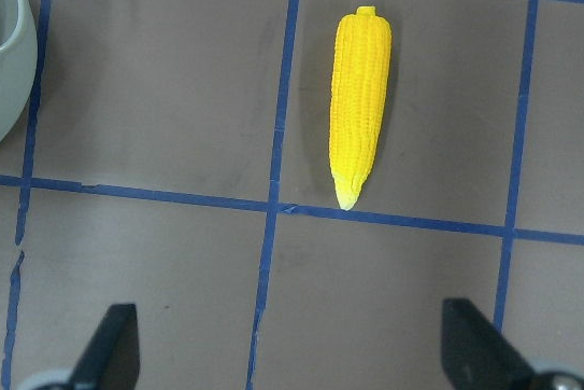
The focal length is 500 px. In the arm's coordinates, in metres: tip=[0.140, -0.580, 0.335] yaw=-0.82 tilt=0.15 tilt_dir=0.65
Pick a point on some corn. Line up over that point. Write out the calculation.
Corn: pixel (362, 35)
Where the gripper would land: (260, 208)
Offset right in the picture ≈ 0.094 m
Offset up in the picture ≈ 0.158 m
Picture right, in the arm's axes = (cos(yaw), sin(yaw)) = (cos(-0.82), sin(-0.82)) = (0.682, -0.731)
Picture up, in the arm's axes = (-sin(yaw), cos(yaw)) = (0.731, 0.682)
Move = offset right × picture right + offset up × picture up = 0.094 × (0.682, -0.731) + 0.158 × (0.731, 0.682) = (0.180, 0.039) m
Target = tip + move = (0.140, -0.580) + (0.180, 0.039) = (0.320, -0.541) m
Distance to move = √(0.180² + 0.039²) = 0.184 m
Lined up before moving (within 0.02 m)? 0.184 ≥ 0.02, so no
